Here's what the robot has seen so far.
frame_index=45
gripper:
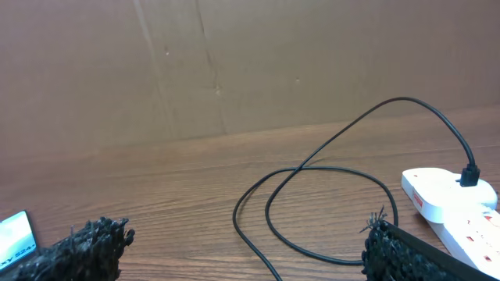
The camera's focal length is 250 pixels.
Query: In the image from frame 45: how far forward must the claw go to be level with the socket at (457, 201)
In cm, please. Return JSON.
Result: {"value_cm": 13.8}
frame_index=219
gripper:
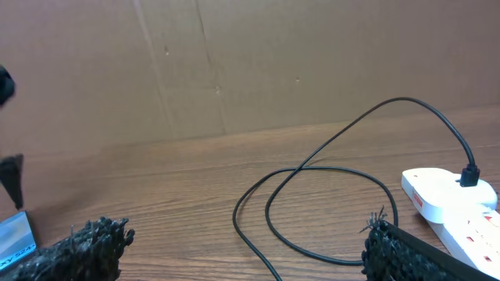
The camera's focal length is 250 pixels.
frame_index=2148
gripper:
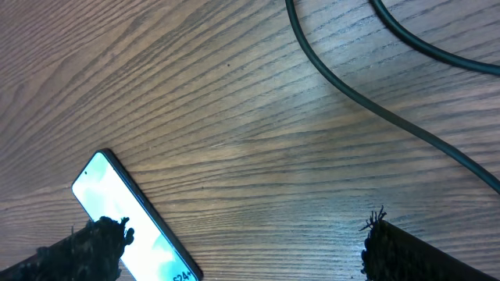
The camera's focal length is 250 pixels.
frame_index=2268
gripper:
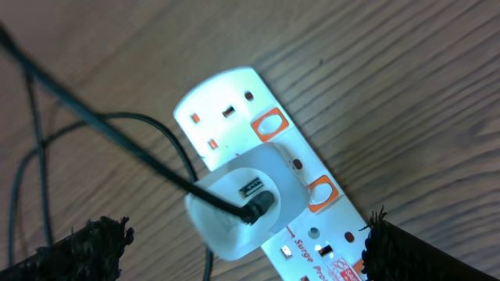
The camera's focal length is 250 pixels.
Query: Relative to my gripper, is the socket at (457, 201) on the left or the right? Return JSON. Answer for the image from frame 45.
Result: {"value": "right"}
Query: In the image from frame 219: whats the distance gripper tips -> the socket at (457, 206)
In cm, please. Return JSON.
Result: {"value_cm": 27.3}
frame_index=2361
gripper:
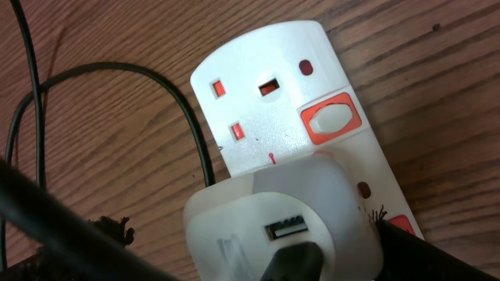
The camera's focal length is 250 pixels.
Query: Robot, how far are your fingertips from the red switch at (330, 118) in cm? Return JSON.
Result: {"value_cm": 5.6}
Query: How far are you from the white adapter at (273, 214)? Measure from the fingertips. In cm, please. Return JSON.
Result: {"value_cm": 2.1}
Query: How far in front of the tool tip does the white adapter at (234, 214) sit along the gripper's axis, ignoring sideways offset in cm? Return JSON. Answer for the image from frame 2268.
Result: {"value_cm": 0.7}
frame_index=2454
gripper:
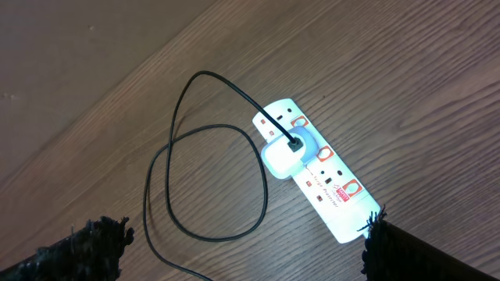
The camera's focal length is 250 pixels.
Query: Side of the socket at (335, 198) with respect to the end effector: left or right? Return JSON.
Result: {"value": "right"}
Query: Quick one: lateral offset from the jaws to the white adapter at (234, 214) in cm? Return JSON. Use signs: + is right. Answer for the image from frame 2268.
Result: {"right_cm": -0.5}
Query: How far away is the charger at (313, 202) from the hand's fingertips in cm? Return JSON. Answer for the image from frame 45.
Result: {"value_cm": 30.4}
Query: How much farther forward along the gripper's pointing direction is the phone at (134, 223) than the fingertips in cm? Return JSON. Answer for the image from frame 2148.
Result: {"value_cm": 11.3}
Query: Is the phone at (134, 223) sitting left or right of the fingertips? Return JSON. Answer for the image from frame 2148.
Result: {"value": "left"}
